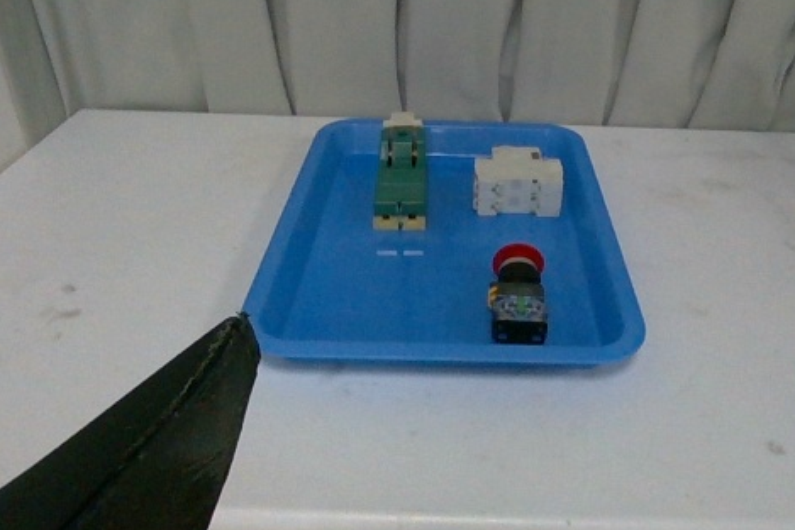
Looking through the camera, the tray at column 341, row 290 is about 19.7 inches away.
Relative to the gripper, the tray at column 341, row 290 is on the left.
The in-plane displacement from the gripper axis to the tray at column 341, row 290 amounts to 3.7 inches left and 9.9 inches down.
